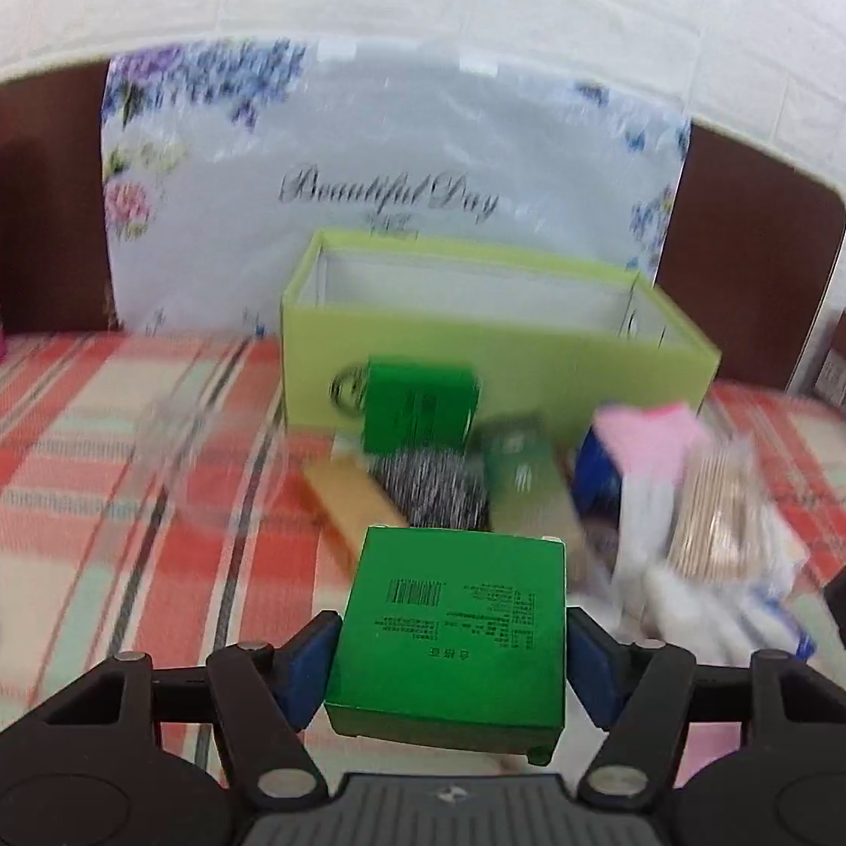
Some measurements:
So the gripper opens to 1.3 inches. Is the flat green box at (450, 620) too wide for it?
yes

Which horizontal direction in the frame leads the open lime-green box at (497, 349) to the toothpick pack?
right

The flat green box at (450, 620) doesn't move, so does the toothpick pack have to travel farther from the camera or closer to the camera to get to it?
closer

